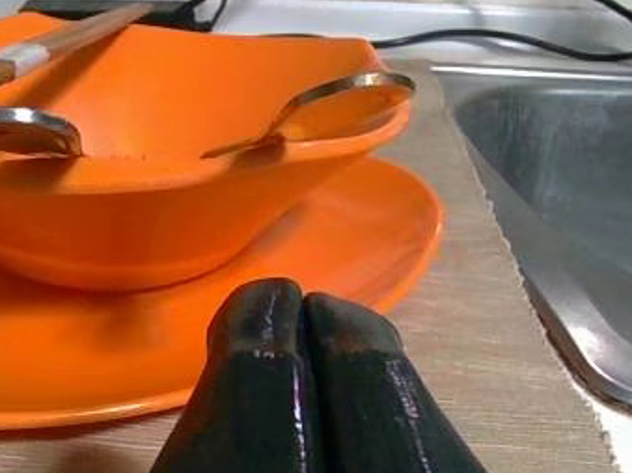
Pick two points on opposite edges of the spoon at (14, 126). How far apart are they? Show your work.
Physical size: about 1.1 cm
Endpoints: (13, 154), (16, 106)
Size in the image = sqrt((16 - 13)^2 + (154 - 106)^2) = 48 px
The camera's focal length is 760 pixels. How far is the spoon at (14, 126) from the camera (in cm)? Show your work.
Distance from the camera = focal length * physical size / size in the image = 760 * 1.1 / 48 = 17.4 cm
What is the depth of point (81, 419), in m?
0.17
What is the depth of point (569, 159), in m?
0.56
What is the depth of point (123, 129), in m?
0.32
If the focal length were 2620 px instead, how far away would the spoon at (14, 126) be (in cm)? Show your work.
Distance from the camera = focal length * physical size / size in the image = 2620 * 1.1 / 48 = 60.0 cm
